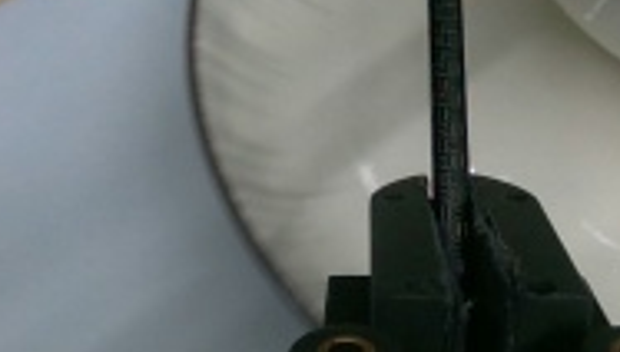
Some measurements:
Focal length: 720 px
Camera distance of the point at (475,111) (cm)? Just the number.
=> 16.0
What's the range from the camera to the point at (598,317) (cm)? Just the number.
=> 7.7
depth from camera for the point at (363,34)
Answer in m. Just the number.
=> 0.167
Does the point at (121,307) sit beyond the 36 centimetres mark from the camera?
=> No.
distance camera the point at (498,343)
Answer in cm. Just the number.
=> 7.7
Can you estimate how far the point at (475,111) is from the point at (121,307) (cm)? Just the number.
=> 8.7
